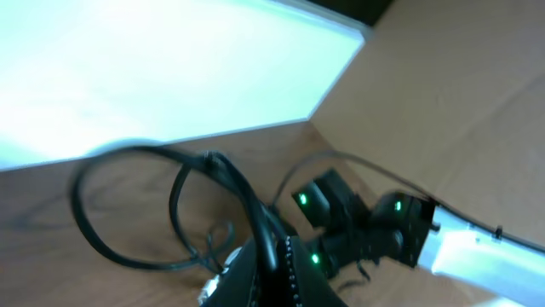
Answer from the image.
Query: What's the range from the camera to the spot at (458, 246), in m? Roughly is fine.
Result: 0.28 m
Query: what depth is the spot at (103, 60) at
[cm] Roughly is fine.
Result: 41 cm
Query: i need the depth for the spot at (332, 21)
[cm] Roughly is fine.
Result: 72 cm
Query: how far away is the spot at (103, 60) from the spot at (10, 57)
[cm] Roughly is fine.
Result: 10 cm
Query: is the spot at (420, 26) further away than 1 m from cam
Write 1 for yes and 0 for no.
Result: 0
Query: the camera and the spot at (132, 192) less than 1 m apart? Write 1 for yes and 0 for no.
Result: 1
